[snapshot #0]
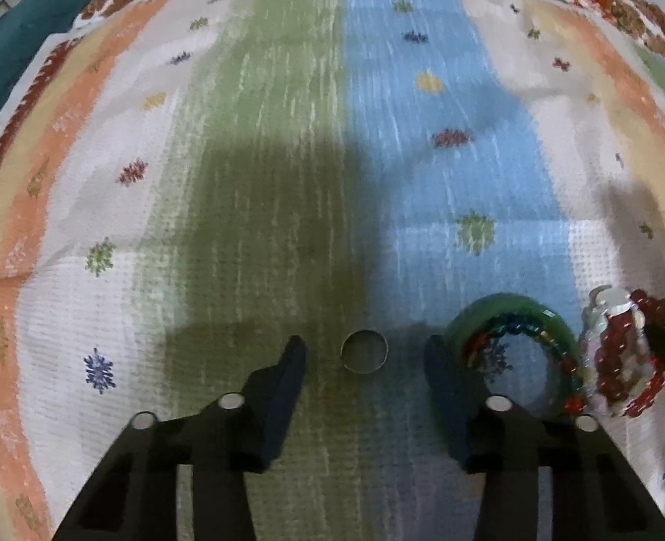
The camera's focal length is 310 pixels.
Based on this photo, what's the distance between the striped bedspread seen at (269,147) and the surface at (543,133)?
around 164 mm
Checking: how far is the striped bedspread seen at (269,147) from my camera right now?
around 152 mm
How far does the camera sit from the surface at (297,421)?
around 112 mm
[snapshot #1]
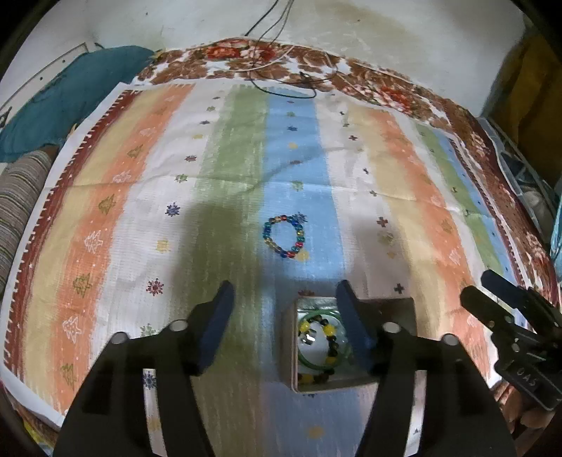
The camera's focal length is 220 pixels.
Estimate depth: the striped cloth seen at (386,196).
around 366 mm
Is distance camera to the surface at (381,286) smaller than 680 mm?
yes
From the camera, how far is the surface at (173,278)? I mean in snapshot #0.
around 130 mm
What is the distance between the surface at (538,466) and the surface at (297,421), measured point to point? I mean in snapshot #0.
around 89 mm
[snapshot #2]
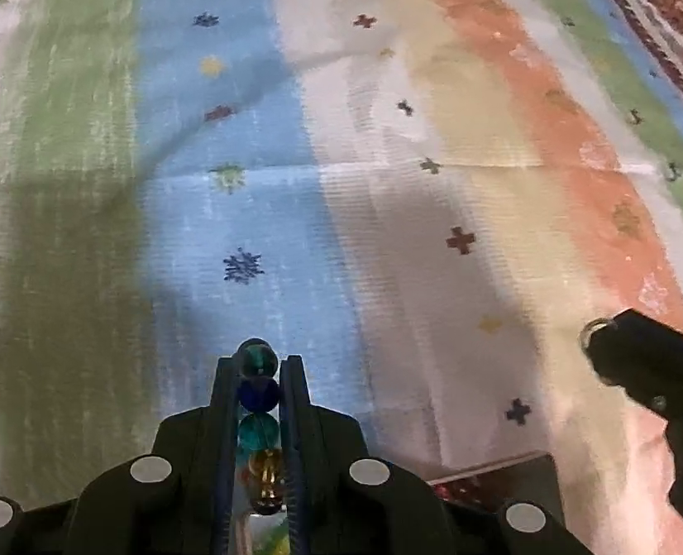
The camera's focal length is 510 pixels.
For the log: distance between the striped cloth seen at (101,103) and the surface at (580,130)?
around 415 mm
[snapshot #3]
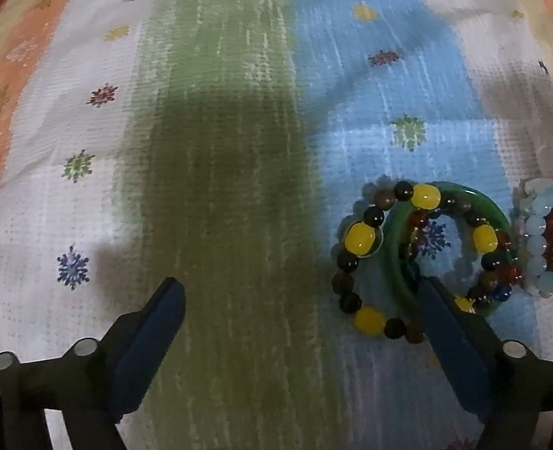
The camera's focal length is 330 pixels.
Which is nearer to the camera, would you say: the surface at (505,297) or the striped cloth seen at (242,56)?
the surface at (505,297)
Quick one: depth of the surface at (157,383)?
around 132 mm
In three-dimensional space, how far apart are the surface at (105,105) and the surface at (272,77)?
around 108 mm
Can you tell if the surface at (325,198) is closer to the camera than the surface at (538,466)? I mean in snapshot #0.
no
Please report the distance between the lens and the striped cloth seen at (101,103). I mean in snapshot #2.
around 306 mm
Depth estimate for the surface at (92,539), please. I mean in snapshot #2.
around 58 mm
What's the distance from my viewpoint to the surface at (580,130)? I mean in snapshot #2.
around 433 mm
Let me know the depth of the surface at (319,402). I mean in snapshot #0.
around 115 mm
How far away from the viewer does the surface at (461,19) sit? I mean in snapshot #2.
around 471 mm
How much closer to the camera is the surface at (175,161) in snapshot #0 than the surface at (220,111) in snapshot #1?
270 mm
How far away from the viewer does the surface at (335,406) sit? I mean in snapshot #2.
around 260 mm
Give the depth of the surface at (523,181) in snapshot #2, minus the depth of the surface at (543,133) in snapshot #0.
225 mm
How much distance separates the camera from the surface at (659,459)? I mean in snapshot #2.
around 295 mm
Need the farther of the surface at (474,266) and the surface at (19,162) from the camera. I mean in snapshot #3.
the surface at (19,162)
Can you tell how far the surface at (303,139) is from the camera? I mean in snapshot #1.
around 412 mm
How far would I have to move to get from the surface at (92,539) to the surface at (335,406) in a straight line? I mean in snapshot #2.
around 206 mm
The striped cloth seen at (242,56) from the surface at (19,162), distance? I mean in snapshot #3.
around 170 mm
